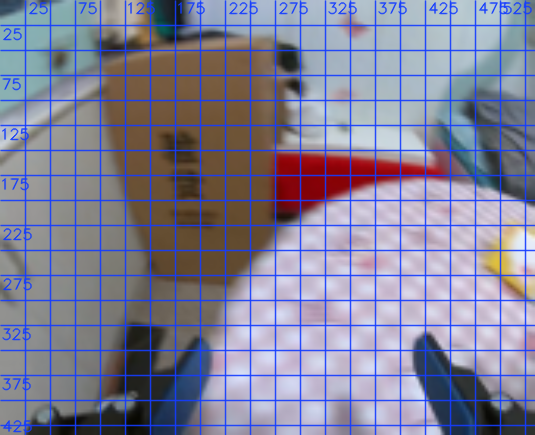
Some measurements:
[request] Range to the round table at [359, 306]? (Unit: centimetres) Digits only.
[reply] 21
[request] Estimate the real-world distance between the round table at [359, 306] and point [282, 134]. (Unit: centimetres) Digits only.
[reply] 110
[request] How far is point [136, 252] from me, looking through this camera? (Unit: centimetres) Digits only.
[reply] 104
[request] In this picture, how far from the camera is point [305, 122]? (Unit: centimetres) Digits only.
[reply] 121
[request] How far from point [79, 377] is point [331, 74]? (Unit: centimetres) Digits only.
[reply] 149
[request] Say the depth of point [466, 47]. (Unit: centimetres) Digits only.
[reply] 106
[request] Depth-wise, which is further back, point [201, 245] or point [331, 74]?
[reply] point [331, 74]
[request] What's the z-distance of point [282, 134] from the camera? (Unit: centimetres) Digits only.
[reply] 123
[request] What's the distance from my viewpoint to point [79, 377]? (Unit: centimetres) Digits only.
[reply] 64
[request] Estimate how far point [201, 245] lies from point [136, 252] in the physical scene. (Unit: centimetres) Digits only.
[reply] 26
